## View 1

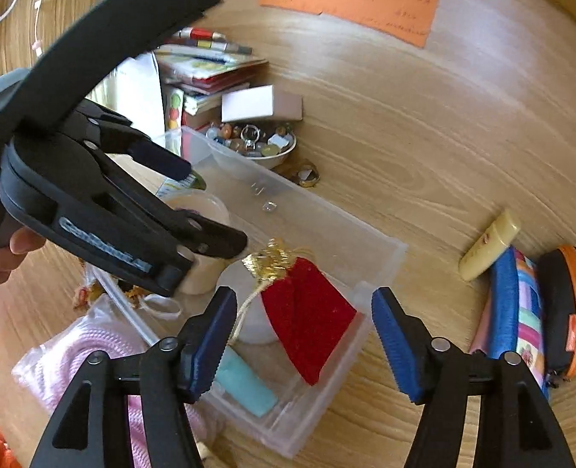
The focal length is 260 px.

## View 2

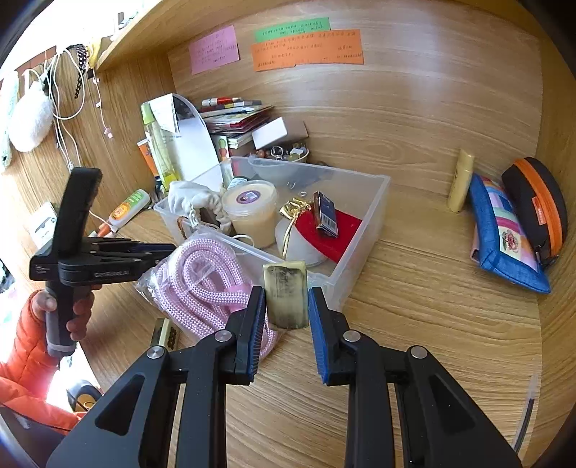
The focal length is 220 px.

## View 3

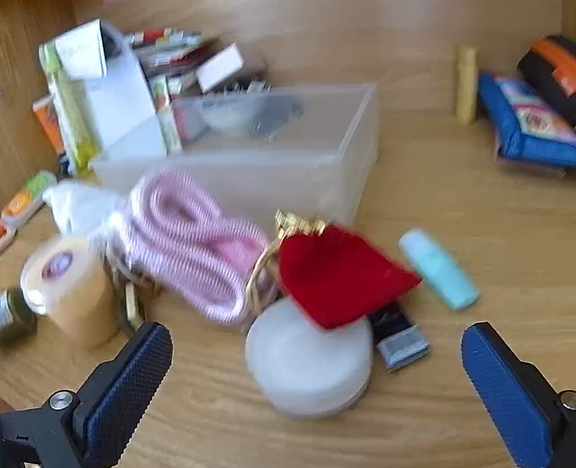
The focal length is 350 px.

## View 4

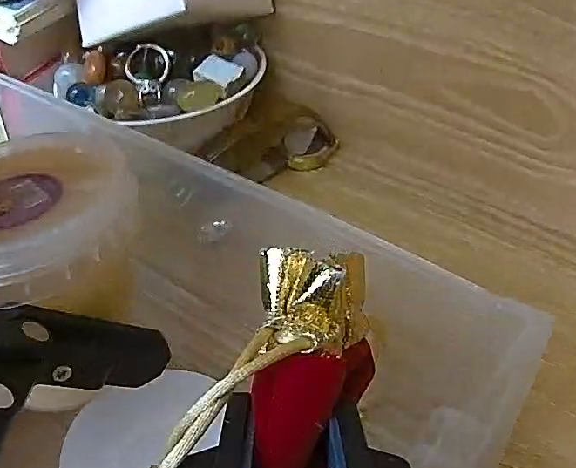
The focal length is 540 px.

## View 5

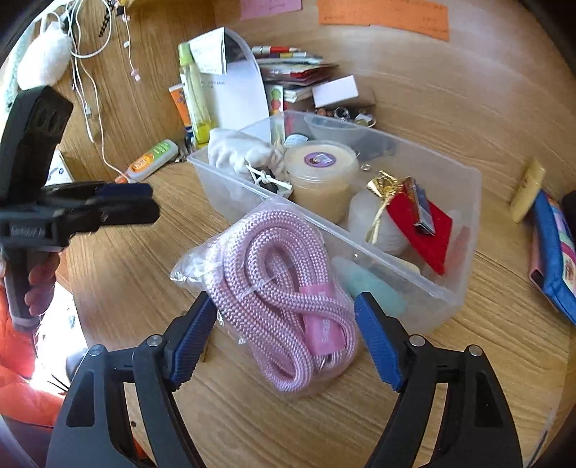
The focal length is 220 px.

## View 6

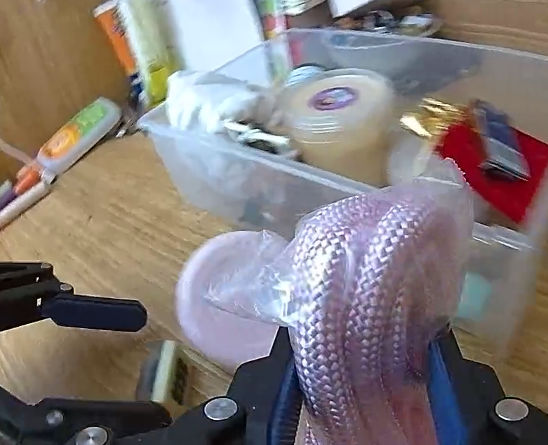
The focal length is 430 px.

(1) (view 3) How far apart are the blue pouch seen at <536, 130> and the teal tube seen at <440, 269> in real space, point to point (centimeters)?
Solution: The segment joining the blue pouch seen at <536, 130> and the teal tube seen at <440, 269> has a length of 18.3 centimetres.
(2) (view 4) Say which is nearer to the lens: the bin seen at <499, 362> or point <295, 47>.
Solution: When the bin seen at <499, 362> and point <295, 47> are compared by distance to the camera, the closer is the bin seen at <499, 362>.
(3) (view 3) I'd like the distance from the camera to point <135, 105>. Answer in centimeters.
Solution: Point <135, 105> appears at a camera distance of 43.0 centimetres.
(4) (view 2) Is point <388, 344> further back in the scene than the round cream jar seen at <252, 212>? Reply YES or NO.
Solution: NO
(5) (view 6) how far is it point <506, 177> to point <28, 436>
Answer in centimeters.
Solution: Measured point to point, point <506, 177> and point <28, 436> are 23.8 centimetres apart.
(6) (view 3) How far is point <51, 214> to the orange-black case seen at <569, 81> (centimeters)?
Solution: The straight-line distance between point <51, 214> and the orange-black case seen at <569, 81> is 64.3 centimetres.
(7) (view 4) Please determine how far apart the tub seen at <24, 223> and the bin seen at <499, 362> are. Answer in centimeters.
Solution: Between the tub seen at <24, 223> and the bin seen at <499, 362>, the distance is 12.8 centimetres.
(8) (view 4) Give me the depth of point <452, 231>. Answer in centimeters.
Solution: The estimated depth of point <452, 231> from the camera is 26.9 centimetres.
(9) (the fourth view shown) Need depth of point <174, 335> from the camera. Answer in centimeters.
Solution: Along the camera's viewing axis, point <174, 335> is 21.6 centimetres out.
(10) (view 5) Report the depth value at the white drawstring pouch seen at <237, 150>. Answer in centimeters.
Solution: Measured from the camera, the white drawstring pouch seen at <237, 150> is 17.2 centimetres away.
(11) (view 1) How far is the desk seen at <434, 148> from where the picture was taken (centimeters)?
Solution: The distance between the lens and the desk seen at <434, 148> is 25.5 centimetres.
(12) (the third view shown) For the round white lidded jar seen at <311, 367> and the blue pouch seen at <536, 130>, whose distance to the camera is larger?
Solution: In terms of distance to the camera, between the round white lidded jar seen at <311, 367> and the blue pouch seen at <536, 130> the larger belongs to the blue pouch.
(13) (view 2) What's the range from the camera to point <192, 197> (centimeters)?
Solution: In camera coordinates, point <192, 197> has a depth of 23.2 centimetres.
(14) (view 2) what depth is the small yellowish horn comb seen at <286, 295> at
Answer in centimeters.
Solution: The small yellowish horn comb seen at <286, 295> has a depth from the camera of 11.4 centimetres.
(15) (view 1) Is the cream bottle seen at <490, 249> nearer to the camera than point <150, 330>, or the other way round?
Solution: Of point <150, 330> and the cream bottle seen at <490, 249>, the camera is closer to point <150, 330>.
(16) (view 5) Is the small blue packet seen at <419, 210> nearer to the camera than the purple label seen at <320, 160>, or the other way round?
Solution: Of the small blue packet seen at <419, 210> and the purple label seen at <320, 160>, the one nearer the lens is the small blue packet.
